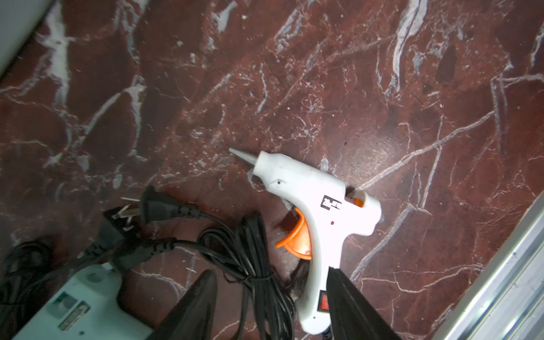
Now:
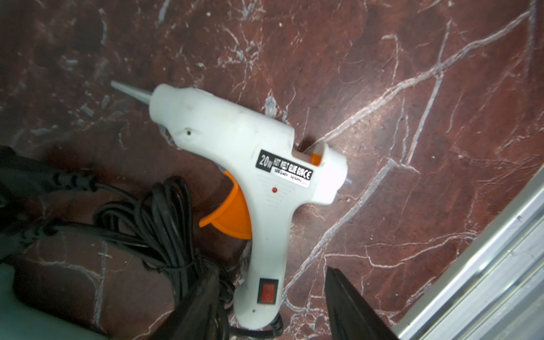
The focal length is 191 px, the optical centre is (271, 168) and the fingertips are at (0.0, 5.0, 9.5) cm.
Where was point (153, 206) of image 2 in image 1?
[247, 231]
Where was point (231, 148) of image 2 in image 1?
[305, 193]
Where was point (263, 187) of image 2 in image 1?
[324, 221]
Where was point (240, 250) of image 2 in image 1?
[295, 271]
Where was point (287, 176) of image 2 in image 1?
[341, 213]
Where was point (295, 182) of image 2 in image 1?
[346, 218]
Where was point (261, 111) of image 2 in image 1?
[317, 167]
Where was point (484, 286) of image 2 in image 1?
[497, 314]
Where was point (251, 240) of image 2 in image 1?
[310, 261]
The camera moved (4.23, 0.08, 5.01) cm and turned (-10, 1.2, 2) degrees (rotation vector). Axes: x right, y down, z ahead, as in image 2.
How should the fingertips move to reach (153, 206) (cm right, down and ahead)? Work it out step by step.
Same point in image 1: (247, 231)
Lens distortion: small
Corrected for the turn = (247, 231) rotated by (10, -1.2, -2) degrees = (246, 197)
Shift in x = 246 - 153 = 93 px
Pixels from centre = 246 - 271 = -25 px
Depth = (focal length · move right - pixels from centre · move ahead) / shift = (191 · 4.23 - (-25) · 5.01) / 93 = (807.93 - (-125.25)) / 93 = 933.18 / 93 = 10.0 cm
Right of the camera ≈ -6.2 cm
Down from the camera ≈ 1.8 cm
Offset = (right, down, depth) - fingertips = (-6.2, 1.8, 10.0) - (0.0, 5.0, 9.5) = (-6.2, -3.2, 0.5) cm
Would closing now pinch that exact spot? no
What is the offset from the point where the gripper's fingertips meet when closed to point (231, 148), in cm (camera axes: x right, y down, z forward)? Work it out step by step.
Same point in image 1: (305, 193)
Lens distortion: small
Corrected for the turn = (305, 193) rotated by (10, -1.2, -2) degrees = (301, 158)
Shift in x = 301 - 231 = 70 px
Pixels from centre = 301 - 271 = 30 px
Depth = (focal length · move right - pixels from centre · move ahead) / shift = (191 · 4.23 - 30 · 5.01) / 70 = (807.93 - 150.3) / 70 = 657.63 / 70 = 9.4 cm
Right of the camera = (x - centre x) · depth / focal length = (231 - 271) · 9.4 / 191 = -2.0 cm
Down from the camera = (y - centre y) · depth / focal length = (148 - 168) · 9.4 / 191 = -1.0 cm
Offset = (right, down, depth) - fingertips = (-2.0, -1.0, 9.4) - (0.0, 5.0, 9.5) = (-2.0, -6.0, -0.1) cm
Would closing now pinch that exact spot? no
